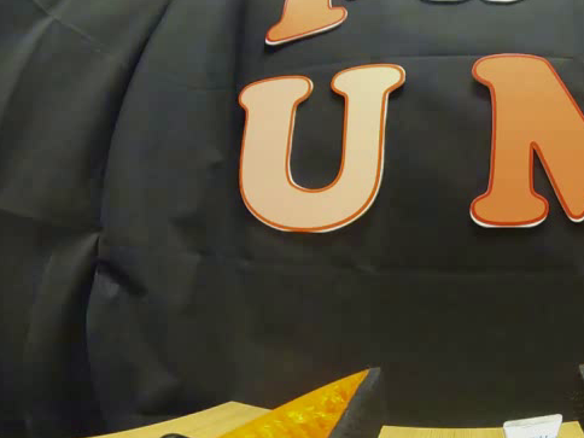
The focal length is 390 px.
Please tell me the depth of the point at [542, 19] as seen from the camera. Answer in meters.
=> Roughly 0.495 m from the viewpoint.
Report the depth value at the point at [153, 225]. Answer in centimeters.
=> Roughly 68.6 cm.
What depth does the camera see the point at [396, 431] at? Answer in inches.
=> 21.0 in, roughly.
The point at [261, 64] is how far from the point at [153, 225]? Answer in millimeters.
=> They're about 380 mm apart.
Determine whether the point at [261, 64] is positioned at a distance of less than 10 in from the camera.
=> No.
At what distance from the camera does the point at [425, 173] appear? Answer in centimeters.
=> About 54.0 cm.
